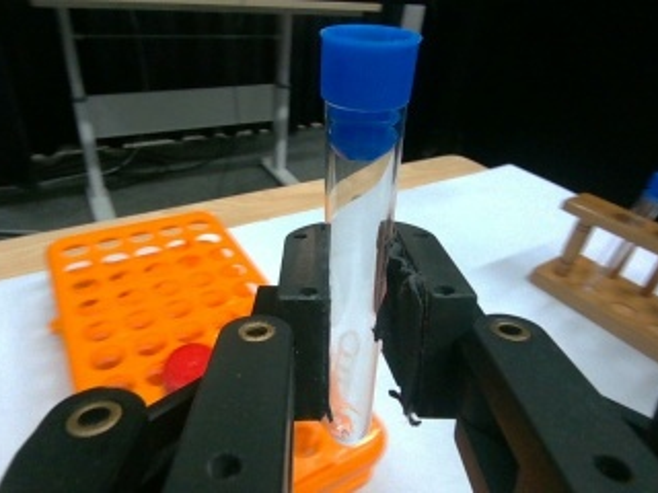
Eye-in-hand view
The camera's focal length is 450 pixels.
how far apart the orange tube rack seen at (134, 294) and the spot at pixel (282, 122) approximately 1640 mm
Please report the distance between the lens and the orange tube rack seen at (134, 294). approximately 278 mm
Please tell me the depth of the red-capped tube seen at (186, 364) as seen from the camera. approximately 221 mm
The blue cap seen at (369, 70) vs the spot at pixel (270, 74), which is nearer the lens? the blue cap seen at (369, 70)
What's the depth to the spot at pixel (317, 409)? approximately 90 mm
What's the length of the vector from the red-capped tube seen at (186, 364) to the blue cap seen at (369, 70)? approximately 196 mm
